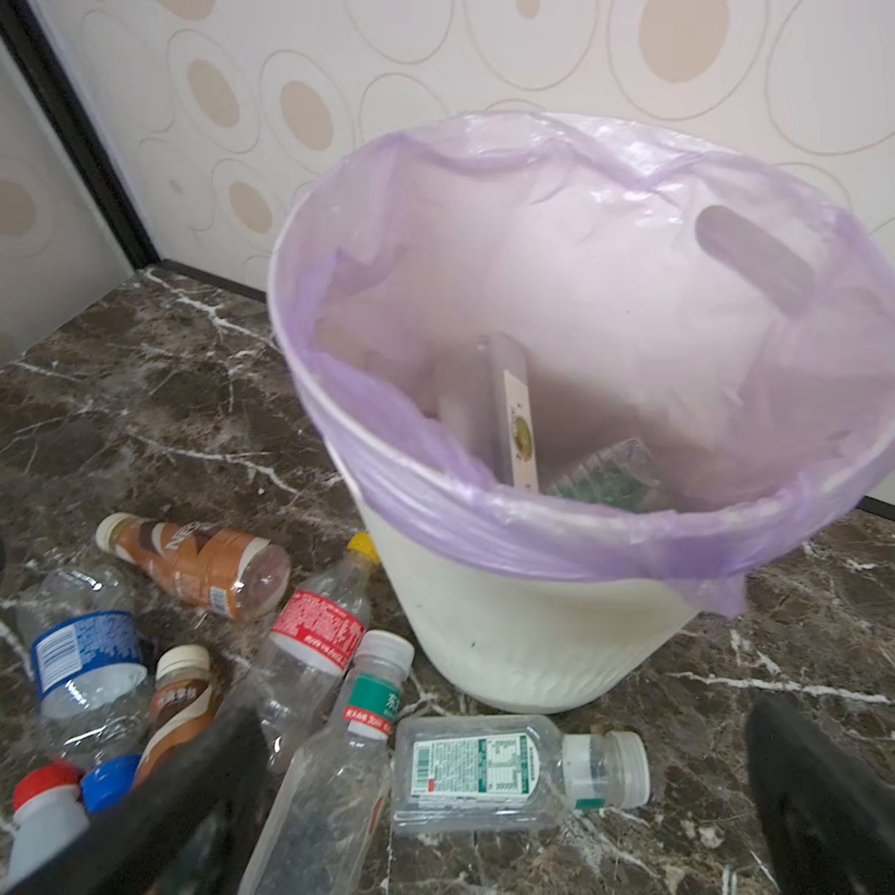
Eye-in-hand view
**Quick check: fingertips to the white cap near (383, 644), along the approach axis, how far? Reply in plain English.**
In the gripper's forward direction, the gap from the tips to the white cap near (383, 644) measures 196 mm.

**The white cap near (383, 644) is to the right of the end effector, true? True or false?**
false

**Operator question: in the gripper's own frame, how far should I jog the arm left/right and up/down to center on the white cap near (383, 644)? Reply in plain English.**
The sideways and vertical offset from the gripper's axis to the white cap near (383, 644) is 83 mm left and 192 mm down.

